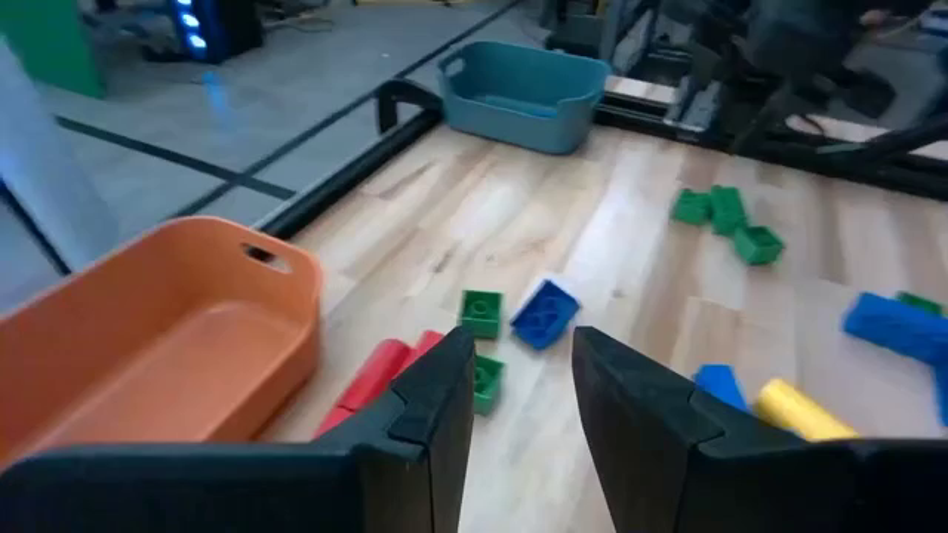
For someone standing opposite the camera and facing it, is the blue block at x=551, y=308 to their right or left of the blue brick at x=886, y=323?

right

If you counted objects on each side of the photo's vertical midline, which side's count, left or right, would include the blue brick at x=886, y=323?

right

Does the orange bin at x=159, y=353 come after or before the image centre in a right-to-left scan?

after

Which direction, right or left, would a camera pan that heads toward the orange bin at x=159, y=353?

left

